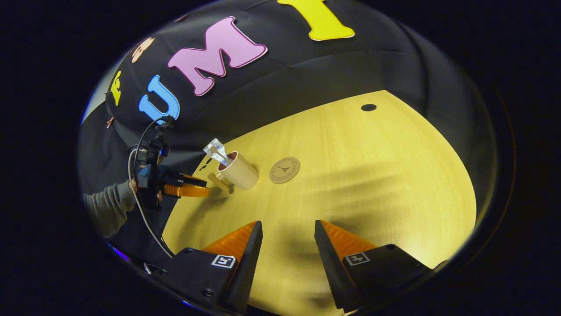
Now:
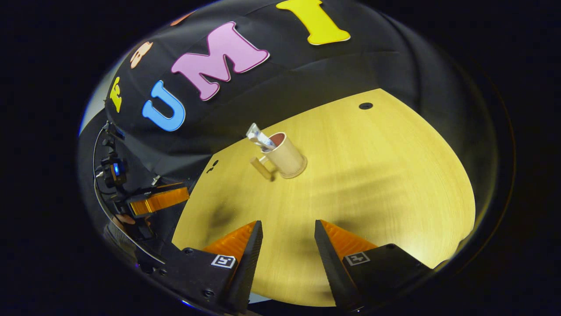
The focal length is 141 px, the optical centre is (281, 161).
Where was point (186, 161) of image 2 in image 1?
[180, 157]
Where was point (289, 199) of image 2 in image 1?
[276, 206]
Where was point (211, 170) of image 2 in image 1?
[204, 168]
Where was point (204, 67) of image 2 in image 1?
[199, 61]
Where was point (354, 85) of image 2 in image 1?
[357, 85]
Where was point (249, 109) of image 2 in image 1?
[245, 106]
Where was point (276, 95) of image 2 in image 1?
[273, 92]
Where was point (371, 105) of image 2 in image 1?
[374, 107]
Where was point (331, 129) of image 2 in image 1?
[329, 131]
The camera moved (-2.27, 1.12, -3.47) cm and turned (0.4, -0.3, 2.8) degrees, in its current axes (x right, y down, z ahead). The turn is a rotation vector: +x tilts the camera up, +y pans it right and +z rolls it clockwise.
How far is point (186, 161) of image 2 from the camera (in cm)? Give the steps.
In image 1: (180, 157)
Lens distortion: too large to triangulate
Depth by eye ≈ 86.7 cm
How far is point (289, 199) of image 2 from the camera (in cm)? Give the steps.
In image 1: (276, 206)
Lens distortion: too large to triangulate
Depth by eye ≈ 32.7 cm
